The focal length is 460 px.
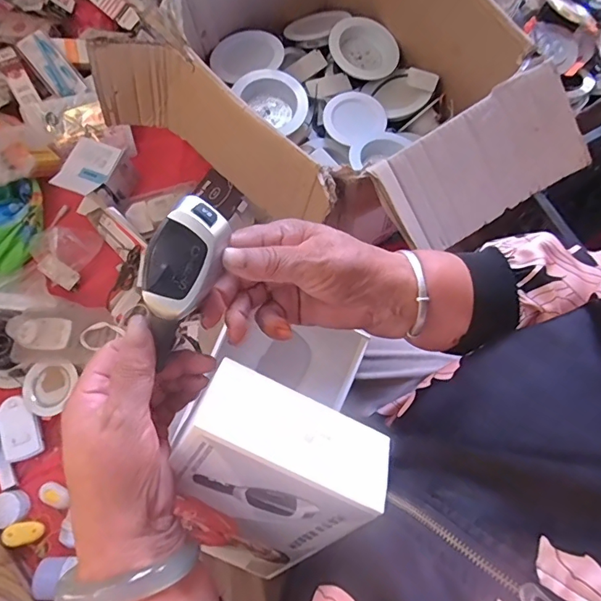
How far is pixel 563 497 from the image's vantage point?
19.3 cm

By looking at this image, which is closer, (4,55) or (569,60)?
(569,60)

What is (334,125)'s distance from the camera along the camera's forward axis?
81.3 cm

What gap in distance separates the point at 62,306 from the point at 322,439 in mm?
735

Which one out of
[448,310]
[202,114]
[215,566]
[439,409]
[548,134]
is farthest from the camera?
[202,114]

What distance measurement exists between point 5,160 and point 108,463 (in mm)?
876

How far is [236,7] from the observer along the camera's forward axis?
0.843 metres

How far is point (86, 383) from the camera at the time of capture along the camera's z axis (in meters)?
0.271

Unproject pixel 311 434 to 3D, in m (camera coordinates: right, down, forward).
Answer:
(0.007, 0.079, 0.272)

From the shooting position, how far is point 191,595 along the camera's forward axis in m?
0.259

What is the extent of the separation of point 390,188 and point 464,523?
44.0 centimetres

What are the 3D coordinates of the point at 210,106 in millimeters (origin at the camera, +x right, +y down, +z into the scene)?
(-130, -282, 659)

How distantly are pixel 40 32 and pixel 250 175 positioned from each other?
0.691 meters

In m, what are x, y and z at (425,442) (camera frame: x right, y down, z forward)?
(0.073, 0.083, 0.269)

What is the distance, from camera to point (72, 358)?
80.3cm

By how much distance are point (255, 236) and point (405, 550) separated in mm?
197

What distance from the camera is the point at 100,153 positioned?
0.887m

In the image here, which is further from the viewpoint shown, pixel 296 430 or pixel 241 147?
pixel 241 147

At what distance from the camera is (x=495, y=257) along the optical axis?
1.102 feet

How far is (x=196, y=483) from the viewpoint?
28.6 cm

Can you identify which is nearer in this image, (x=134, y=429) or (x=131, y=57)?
(x=134, y=429)

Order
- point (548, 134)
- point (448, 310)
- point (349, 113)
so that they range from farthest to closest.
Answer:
1. point (349, 113)
2. point (548, 134)
3. point (448, 310)

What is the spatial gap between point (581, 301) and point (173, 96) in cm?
65.0
